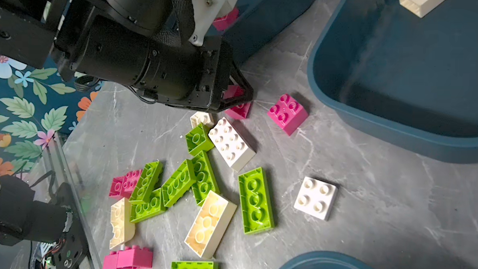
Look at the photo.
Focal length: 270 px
If a person looks straight into the lens, is the pink brick at (289,113) on their right side relative to the lime oblong brick at (153,170)?
No.
Between the lime oblong brick at (153,170) and the pink brick at (289,113), which has the smaller pixel column number, counting from the image's left edge: the lime oblong brick at (153,170) or the pink brick at (289,113)?
The lime oblong brick.
Using top-left origin pixel coordinates, which of the lime oblong brick at (153,170) or the pink brick at (289,113) has the maximum vertical coordinate?
The lime oblong brick.
If a printer prints this photo starting from its top edge, which of the lime oblong brick at (153,170) or the pink brick at (289,113) gets printed first?
The pink brick.
